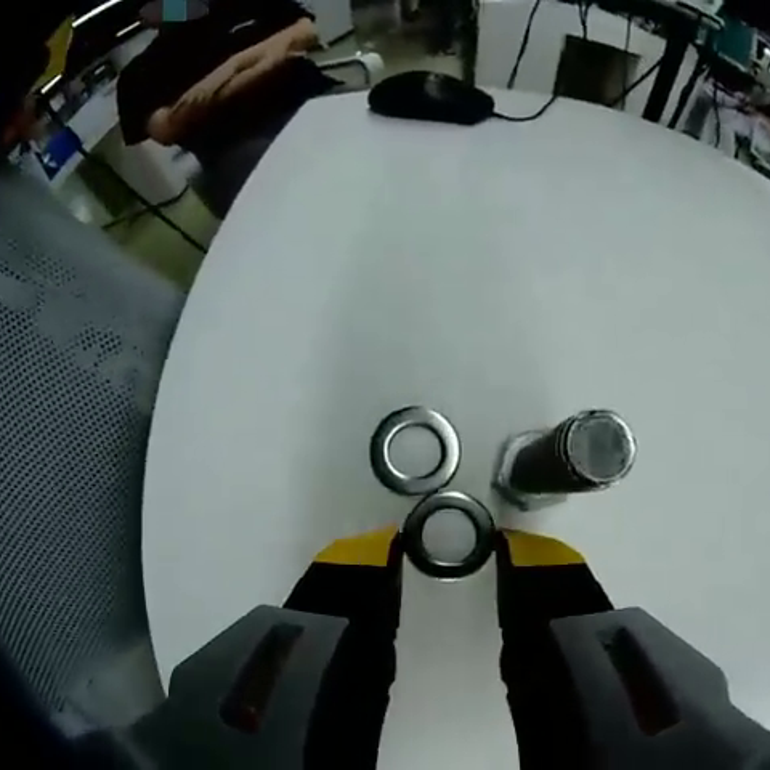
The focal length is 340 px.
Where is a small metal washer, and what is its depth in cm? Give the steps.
Position in the image: (400, 482)
Opposite edges: (371, 450), (459, 450)
Size in pixels = 459 - 371 = 88 px
True size ≈ 3.6 cm
Distance = focal length · true size / size in pixels = 340 · 3.6 / 88 = 13.9 cm
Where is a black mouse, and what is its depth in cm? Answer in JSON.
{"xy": [438, 97], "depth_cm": 20.3}
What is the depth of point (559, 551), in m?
0.089
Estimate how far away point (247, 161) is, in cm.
54.0
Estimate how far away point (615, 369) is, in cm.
14.7
